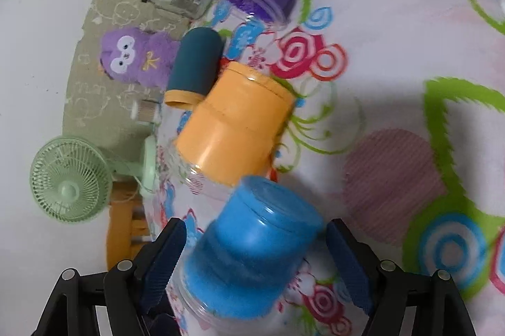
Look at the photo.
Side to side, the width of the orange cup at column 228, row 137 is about 2.3 inches.
